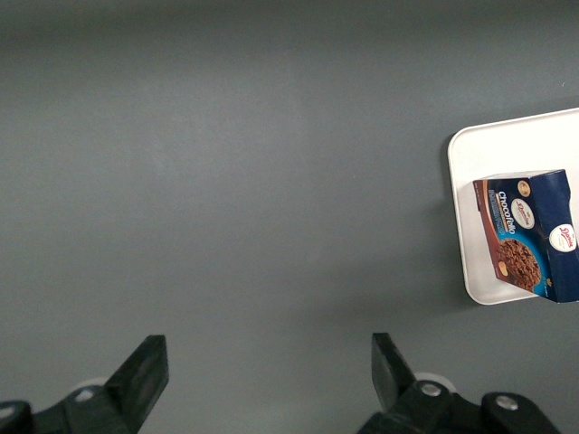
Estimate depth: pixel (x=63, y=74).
45.2 centimeters.

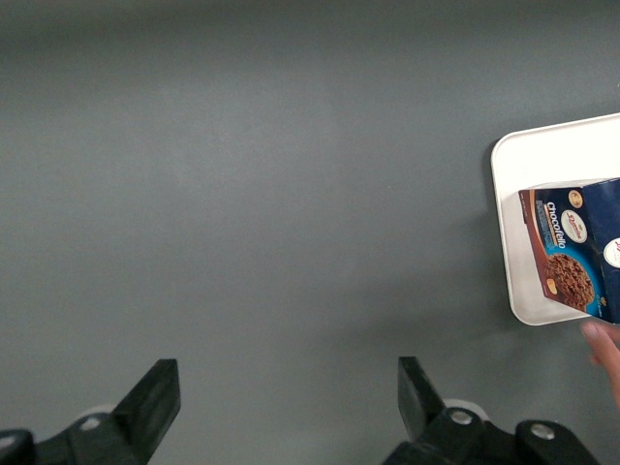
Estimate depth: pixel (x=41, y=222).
53.2 centimeters.

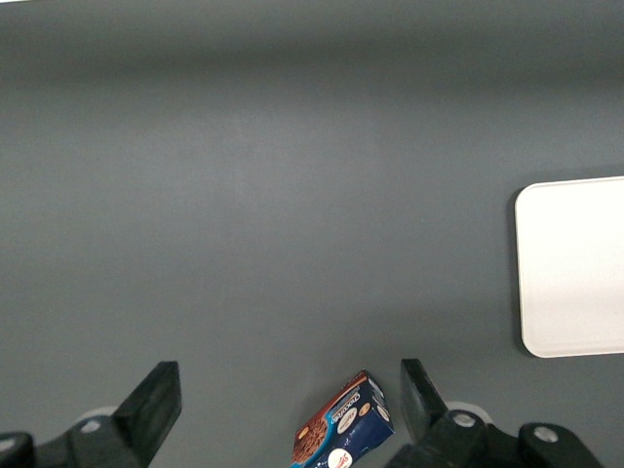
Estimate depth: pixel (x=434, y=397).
11.7 centimeters.

